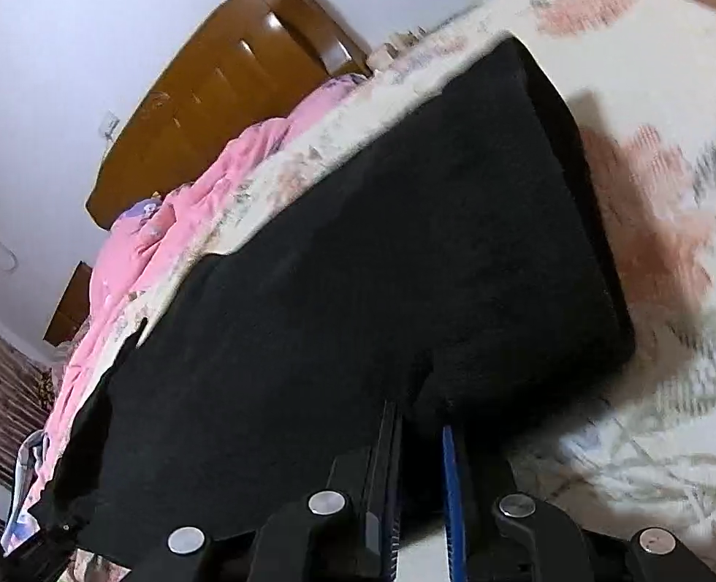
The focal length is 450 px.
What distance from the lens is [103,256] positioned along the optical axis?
1.97 metres

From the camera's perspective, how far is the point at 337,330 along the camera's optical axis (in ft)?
0.57

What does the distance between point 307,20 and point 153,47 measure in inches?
31.21

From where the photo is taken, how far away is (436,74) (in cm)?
36.1

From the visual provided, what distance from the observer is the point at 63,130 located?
2.07m

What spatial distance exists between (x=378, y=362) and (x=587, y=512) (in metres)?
0.08

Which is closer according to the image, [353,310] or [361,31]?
[353,310]

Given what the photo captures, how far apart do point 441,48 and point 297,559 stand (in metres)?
0.46

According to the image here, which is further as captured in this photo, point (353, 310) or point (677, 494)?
point (353, 310)

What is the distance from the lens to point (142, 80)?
1.86 metres

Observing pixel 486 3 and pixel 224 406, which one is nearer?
pixel 224 406

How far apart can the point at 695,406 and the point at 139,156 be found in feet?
7.92

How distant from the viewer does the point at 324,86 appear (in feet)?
5.06

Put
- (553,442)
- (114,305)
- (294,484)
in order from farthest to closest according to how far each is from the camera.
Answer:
1. (114,305)
2. (294,484)
3. (553,442)

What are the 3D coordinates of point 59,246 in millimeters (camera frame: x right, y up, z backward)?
(-2171, 330, -2704)

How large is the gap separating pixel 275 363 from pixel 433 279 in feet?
0.29

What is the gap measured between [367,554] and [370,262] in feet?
0.41

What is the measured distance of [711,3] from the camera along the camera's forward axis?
0.521 feet

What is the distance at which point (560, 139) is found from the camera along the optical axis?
0.452ft

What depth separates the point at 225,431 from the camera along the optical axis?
20.4cm

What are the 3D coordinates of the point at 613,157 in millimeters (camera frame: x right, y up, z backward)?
(106, 59, -163)

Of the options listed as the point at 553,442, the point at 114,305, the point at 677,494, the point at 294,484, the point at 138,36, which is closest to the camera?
the point at 677,494

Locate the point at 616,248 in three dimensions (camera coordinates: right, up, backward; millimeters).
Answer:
(92, 16, -142)
